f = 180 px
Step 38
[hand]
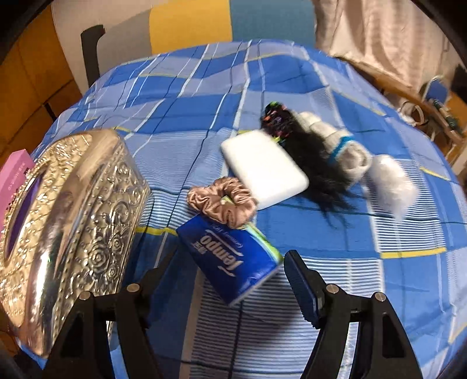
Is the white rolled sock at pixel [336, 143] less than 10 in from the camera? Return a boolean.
True
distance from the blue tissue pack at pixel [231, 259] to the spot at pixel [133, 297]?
2.8 in
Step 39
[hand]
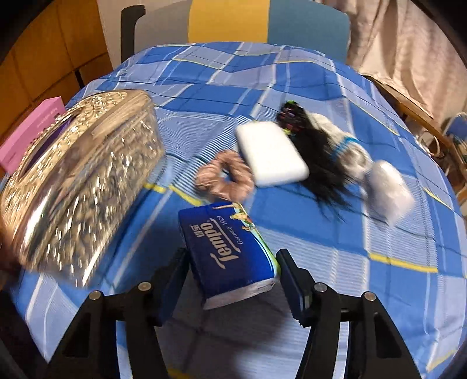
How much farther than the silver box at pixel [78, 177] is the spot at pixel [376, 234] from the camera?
2.8 in
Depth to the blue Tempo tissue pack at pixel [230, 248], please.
4.2 in
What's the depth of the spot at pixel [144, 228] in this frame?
6.1 in
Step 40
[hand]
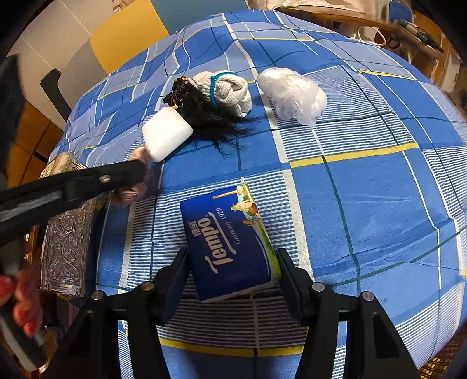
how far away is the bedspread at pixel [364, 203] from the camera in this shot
4.7 in
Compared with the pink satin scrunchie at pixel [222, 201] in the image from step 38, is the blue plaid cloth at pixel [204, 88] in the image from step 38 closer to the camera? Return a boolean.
False
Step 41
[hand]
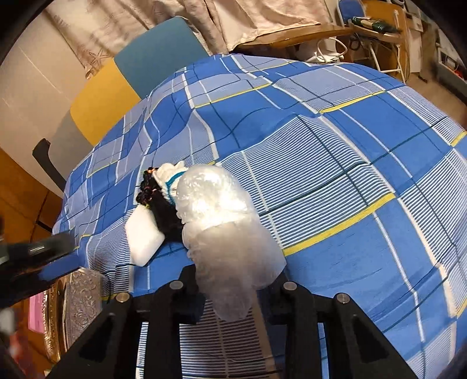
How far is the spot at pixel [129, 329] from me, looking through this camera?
2.1 in
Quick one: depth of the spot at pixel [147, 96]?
23.9 in
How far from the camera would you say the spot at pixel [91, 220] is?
14.5 in
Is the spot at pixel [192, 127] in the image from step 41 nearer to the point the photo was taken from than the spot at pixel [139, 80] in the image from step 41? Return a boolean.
True
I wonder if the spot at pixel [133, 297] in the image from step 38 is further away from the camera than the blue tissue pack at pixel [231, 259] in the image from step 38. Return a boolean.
False
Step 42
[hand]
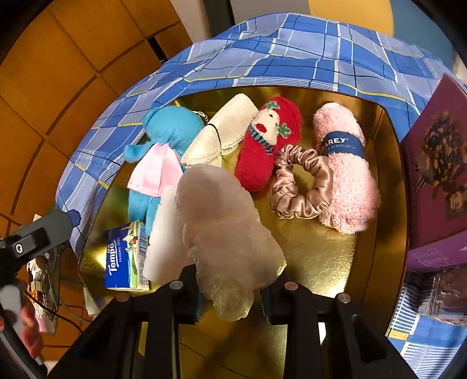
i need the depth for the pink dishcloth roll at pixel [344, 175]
4.3 in
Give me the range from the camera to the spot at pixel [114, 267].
6.0 in
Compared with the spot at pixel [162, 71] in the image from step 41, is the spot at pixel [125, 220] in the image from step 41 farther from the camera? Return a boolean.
False
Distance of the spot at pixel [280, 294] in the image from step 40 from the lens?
4.5 in
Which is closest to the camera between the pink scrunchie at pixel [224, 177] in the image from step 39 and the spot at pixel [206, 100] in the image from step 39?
The pink scrunchie at pixel [224, 177] in the image from step 39
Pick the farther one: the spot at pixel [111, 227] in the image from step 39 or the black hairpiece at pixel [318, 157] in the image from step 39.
The black hairpiece at pixel [318, 157] in the image from step 39
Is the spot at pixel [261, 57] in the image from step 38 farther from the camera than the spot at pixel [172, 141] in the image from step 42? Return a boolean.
True
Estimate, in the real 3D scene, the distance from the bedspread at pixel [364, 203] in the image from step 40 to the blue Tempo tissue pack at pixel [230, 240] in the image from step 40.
4.5 in
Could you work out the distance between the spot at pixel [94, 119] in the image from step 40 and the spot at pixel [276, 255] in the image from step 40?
26.5 in
